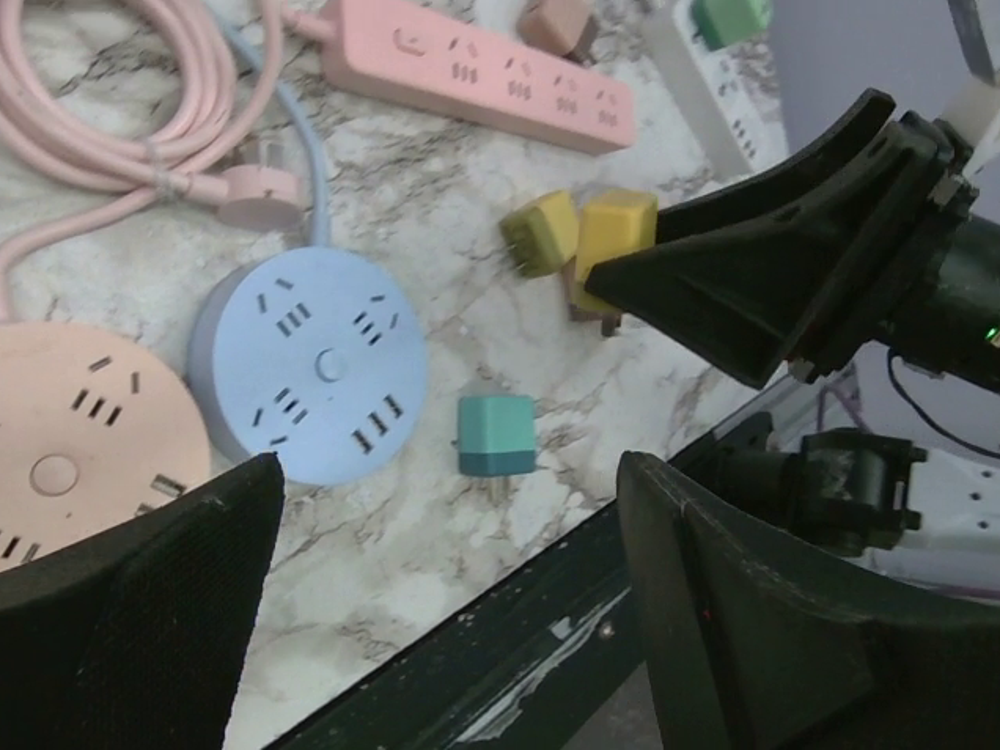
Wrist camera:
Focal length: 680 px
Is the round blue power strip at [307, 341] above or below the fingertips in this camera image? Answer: above
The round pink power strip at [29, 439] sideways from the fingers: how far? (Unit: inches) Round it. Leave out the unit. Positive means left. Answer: 6
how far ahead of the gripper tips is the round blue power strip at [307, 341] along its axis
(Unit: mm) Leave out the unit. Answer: 125
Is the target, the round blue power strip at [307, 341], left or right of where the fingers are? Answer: left
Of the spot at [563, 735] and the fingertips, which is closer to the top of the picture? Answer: the fingertips
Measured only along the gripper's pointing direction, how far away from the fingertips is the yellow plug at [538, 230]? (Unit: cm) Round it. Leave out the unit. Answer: 25
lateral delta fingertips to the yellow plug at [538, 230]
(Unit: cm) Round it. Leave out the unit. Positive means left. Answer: -4
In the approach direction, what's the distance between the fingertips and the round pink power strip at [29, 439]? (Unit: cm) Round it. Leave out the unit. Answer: 5
